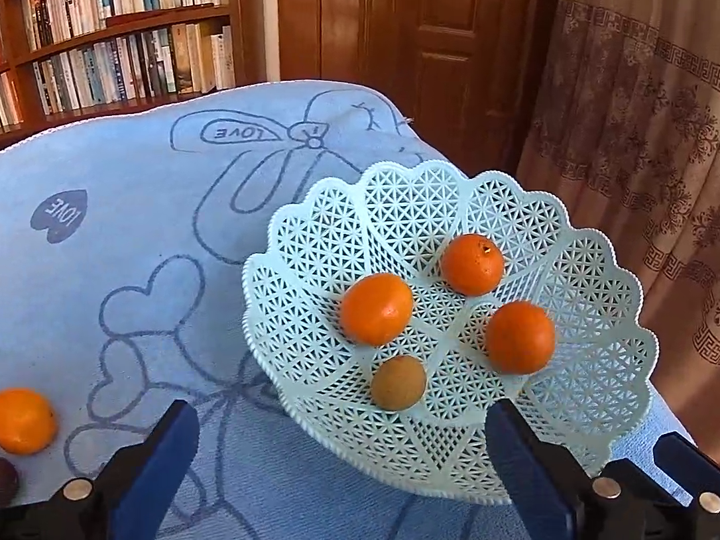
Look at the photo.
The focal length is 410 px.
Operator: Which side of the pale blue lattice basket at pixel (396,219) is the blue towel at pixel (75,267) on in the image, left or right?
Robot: left
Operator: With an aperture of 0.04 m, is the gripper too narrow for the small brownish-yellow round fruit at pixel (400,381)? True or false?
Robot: False
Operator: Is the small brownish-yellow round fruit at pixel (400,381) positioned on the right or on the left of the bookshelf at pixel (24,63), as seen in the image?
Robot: right
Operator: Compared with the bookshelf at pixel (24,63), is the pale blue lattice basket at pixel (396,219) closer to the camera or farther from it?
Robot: closer
